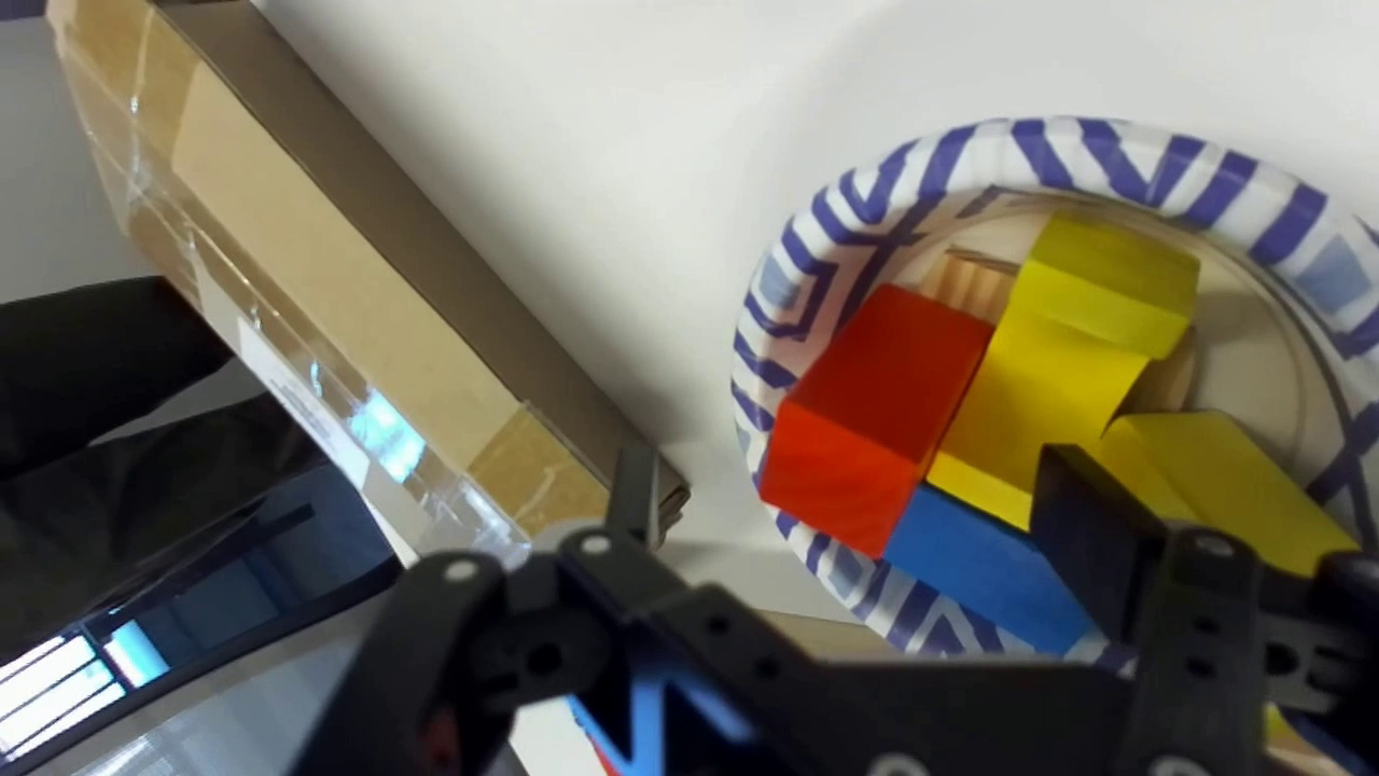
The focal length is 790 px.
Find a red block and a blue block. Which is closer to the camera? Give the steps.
Red block: at (868, 407), depth ≈ 16.0 cm
Blue block: at (955, 548), depth ≈ 18.9 cm
Comparison: 16.0 < 18.9
Closer to the camera: red block
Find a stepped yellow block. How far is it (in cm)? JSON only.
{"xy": [1108, 281], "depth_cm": 14.6}
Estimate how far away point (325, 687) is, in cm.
69.8
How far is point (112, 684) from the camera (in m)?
2.829
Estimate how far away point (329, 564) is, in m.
2.907
